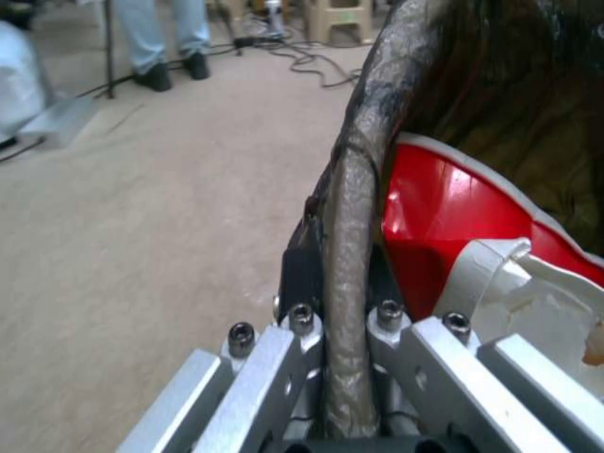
[request] Taking depth into account, what's the distance between the spot at pixel (x=16, y=206) and the spot at pixel (x=224, y=108)?
[reply] My estimate is 643 mm.
[request] How far does the spot at pixel (x=142, y=32) sit from the spot at pixel (x=95, y=221)?
[reply] 699 mm or so.
[request] Using depth, how far is the spot at pixel (x=326, y=92) from the spot at pixel (x=203, y=85)?
[reply] I get 513 mm.
[request] What's the z-distance of the spot at pixel (x=326, y=92) from the camera?
[reply] Maybe 1258 mm.
[request] which is deeper the spot at pixel (x=203, y=85) or the spot at pixel (x=95, y=221)
[reply] The spot at pixel (x=203, y=85) sits farther back.
[request] Which one is closer up, the spot at pixel (x=123, y=176) or the spot at pixel (x=224, y=108)?
[reply] Looks like the spot at pixel (x=123, y=176).
